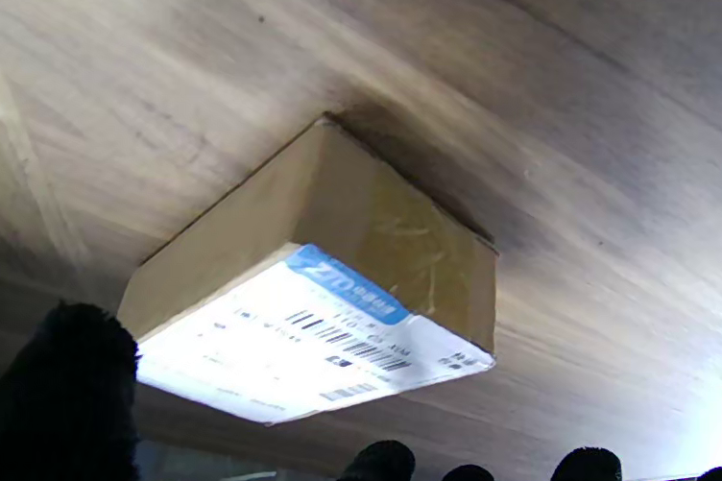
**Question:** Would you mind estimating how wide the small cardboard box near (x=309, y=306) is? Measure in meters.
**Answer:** 0.085

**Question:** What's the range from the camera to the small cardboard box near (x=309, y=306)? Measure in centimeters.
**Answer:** 14.3

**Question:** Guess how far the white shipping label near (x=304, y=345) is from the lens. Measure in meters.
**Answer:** 0.162

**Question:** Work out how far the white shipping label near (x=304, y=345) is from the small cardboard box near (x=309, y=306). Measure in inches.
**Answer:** 0.9

